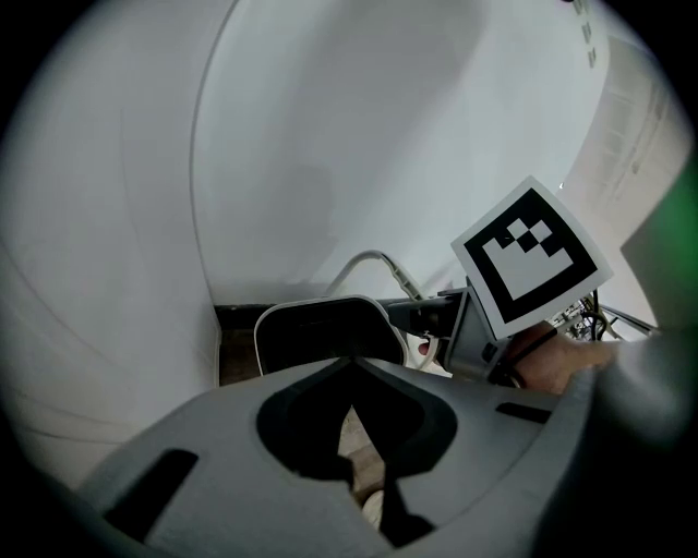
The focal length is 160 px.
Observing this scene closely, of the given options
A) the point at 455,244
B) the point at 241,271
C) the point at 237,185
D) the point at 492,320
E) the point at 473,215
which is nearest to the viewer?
the point at 492,320

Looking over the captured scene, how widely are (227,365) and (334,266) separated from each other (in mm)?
347

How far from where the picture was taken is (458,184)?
0.267 metres

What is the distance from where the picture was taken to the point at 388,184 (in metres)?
0.233

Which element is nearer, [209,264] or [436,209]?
[209,264]

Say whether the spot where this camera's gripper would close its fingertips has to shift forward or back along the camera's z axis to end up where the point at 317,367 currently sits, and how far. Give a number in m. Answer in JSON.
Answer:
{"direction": "back", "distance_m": 0.023}

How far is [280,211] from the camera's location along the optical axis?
213 millimetres

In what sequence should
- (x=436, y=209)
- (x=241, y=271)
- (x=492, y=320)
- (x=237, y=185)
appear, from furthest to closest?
(x=436, y=209) → (x=241, y=271) → (x=237, y=185) → (x=492, y=320)

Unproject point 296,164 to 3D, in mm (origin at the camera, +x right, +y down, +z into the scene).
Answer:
(-65, -142, 172)

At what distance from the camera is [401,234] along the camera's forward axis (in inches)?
12.84

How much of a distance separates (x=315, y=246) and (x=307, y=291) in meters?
0.124

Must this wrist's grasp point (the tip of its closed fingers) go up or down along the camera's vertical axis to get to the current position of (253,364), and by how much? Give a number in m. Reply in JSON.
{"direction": "down", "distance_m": 0.154}

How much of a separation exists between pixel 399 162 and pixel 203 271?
0.362m

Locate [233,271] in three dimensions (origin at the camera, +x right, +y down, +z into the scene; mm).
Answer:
(-202, -14, 255)

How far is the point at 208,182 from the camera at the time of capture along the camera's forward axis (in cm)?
14.5

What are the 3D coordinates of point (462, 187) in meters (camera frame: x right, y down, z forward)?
(0.236, -0.191, 0.276)

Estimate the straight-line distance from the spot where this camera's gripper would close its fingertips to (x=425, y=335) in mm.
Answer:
63

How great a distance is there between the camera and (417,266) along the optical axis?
1.438 feet

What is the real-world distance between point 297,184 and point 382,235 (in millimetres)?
183

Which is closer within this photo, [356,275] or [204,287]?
[204,287]

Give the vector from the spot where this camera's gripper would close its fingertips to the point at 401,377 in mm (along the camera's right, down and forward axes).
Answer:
(18, -5, -38)

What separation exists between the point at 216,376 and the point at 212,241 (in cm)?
28.4

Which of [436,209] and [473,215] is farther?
[473,215]

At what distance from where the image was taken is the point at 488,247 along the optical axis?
0.076 metres

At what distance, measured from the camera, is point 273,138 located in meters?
0.141

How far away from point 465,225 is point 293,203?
413mm

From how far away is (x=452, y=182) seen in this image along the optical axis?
0.852ft
